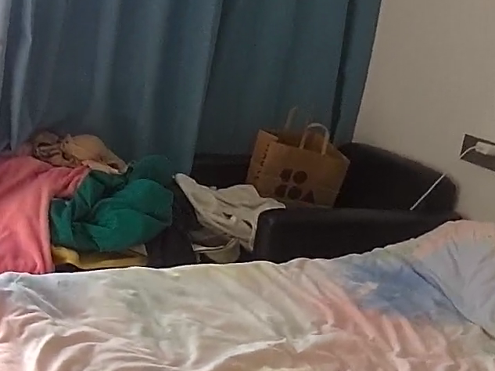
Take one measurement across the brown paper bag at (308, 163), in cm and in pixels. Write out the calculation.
Real size: about 31.9 cm
Opposite edges: (254, 147), (345, 174)
Size in pixels = sqrt((345 - 254)^2 + (174 - 147)^2) = 95 px
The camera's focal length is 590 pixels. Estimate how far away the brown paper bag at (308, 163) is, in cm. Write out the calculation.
Depth = focal length * real size / size in pixels = 590 * 31.9 / 95 = 198.1 cm
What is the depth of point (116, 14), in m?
1.717
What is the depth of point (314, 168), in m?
1.935
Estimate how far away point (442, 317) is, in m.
1.084
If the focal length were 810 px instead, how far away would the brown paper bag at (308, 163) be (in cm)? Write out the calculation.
Depth = focal length * real size / size in pixels = 810 * 31.9 / 95 = 272.0 cm
